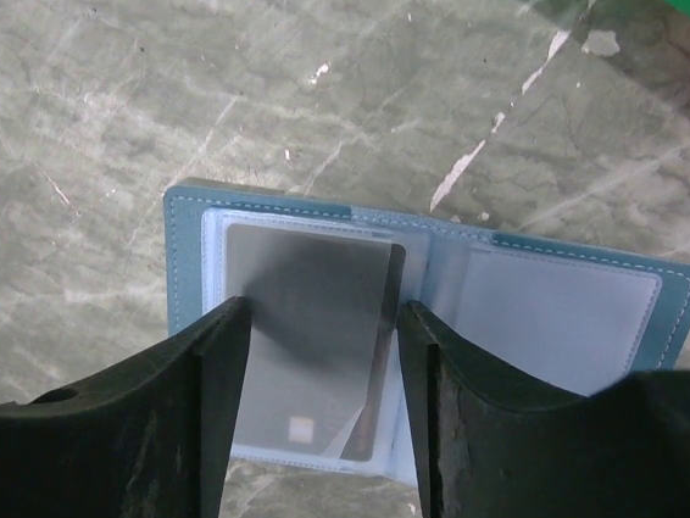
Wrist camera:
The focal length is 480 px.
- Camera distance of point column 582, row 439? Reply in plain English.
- 43 mm from the camera.
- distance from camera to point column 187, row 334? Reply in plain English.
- The depth is 109 mm.
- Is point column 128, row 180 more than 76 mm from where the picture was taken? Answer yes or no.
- Yes
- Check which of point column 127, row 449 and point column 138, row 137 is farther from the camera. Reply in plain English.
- Looks like point column 138, row 137.
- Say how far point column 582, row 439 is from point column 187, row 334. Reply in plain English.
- About 88 mm, straight-line.
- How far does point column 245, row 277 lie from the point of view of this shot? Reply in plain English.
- I'd say 158 mm.
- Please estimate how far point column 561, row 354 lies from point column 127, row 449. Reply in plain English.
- About 137 mm apart.
